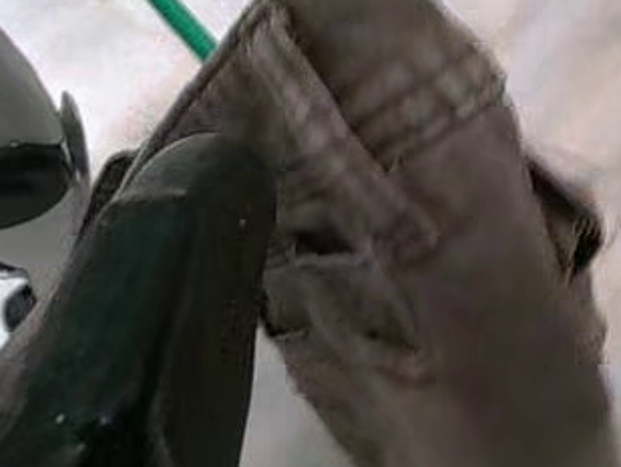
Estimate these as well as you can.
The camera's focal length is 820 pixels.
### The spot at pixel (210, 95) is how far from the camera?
12.8 centimeters.

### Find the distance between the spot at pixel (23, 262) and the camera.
Close to 60.5 centimeters.

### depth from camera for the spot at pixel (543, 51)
93.9 centimeters.

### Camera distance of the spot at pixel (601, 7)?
94.9 centimeters, roughly.

